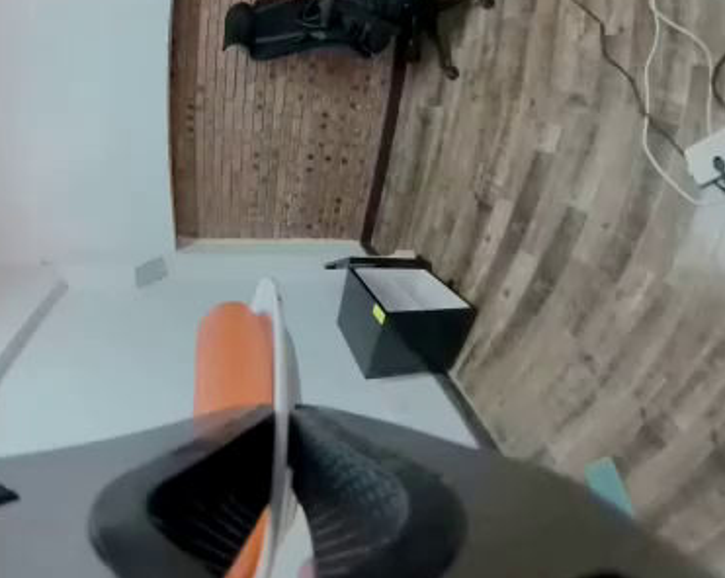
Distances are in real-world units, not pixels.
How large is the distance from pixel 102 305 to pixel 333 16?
193.9cm

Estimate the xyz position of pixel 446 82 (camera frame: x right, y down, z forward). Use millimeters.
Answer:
(484, -1040, 1336)

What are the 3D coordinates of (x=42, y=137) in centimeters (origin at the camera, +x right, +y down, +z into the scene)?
(-170.0, -80.3, 86.9)

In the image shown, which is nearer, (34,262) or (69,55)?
(69,55)

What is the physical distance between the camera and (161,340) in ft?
3.870

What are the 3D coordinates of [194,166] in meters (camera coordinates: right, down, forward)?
(-0.993, -0.736, 1.481)

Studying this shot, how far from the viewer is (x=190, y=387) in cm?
104.1

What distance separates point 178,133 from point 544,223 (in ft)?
6.099

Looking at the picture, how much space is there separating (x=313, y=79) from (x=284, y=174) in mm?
623

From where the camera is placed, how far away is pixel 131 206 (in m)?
1.315

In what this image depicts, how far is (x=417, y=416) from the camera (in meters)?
1.207

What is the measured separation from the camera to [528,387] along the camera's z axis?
1075 millimetres

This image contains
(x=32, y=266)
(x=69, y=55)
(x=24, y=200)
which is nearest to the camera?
(x=69, y=55)

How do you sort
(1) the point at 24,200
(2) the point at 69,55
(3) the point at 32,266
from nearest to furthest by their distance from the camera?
(2) the point at 69,55, (1) the point at 24,200, (3) the point at 32,266

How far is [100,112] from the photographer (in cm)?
97.4

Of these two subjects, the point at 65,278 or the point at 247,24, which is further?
the point at 65,278

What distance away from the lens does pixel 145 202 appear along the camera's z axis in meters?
1.340

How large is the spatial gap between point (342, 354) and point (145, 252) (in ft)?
4.394

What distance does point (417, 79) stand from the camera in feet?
5.071

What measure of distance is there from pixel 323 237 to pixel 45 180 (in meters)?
1.867

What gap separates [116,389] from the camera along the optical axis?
2.953 feet

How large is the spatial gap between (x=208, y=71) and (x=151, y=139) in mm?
514

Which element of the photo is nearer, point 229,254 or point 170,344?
point 170,344
